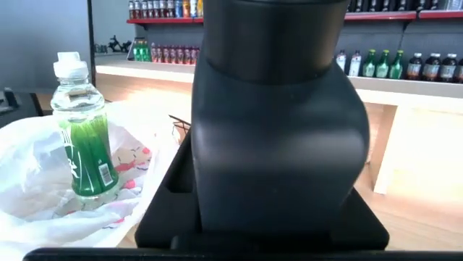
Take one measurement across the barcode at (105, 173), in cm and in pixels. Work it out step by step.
Physical size ≈ 3.5 cm
Opposite edges: (102, 164), (109, 184)
Size in pixels = √((109 - 102)² + (184 - 164)²) = 21 px
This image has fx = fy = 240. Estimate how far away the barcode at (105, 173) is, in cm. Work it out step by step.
Distance = focal length · physical size / size in pixels = 240 · 3.5 / 21 = 40.0 cm
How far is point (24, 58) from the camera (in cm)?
67.5
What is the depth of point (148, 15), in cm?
207.0
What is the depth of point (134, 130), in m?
0.458
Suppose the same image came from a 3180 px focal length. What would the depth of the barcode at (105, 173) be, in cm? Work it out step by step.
Distance = focal length · physical size / size in pixels = 3180 · 3.5 / 21 = 530.0 cm
